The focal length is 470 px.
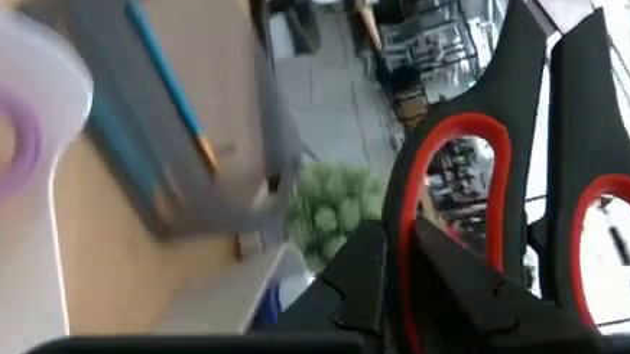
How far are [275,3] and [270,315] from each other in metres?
0.544

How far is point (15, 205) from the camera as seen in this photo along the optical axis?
0.617ft

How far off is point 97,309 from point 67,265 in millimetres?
32

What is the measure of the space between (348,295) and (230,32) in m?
0.351

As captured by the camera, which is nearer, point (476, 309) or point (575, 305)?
point (476, 309)

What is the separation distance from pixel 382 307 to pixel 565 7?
0.091m

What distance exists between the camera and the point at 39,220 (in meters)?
0.185

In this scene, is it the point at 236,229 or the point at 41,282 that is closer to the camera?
the point at 41,282

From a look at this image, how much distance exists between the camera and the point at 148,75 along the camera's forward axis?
1.186 feet

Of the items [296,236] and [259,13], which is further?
[259,13]

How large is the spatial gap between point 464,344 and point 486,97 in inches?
2.48

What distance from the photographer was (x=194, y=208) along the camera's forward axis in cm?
36.9

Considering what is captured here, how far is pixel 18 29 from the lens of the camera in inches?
6.28

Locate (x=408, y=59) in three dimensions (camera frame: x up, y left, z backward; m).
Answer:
(1.126, -0.902, -4.368)

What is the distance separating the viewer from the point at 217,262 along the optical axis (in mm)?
398

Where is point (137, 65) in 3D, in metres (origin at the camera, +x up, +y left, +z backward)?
(0.083, 0.131, -0.353)

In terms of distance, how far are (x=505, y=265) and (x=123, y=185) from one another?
10.85 inches

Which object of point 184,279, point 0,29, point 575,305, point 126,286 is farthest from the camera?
point 184,279

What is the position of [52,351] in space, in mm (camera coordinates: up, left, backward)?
(-13, 19, -36)

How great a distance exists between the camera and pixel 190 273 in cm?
36.1

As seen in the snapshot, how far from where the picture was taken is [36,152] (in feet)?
0.582

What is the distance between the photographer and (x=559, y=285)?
9.4 cm

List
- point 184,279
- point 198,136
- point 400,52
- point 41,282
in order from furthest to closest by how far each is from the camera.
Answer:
point 400,52 → point 198,136 → point 184,279 → point 41,282
